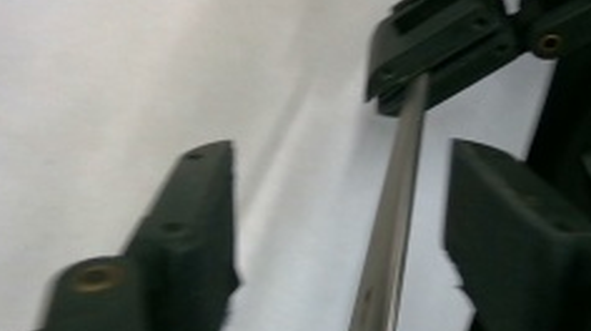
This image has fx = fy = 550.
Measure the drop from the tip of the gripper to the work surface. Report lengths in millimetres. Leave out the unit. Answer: 66
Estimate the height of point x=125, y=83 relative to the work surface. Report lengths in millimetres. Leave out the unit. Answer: 0
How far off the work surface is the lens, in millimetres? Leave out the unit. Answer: 175
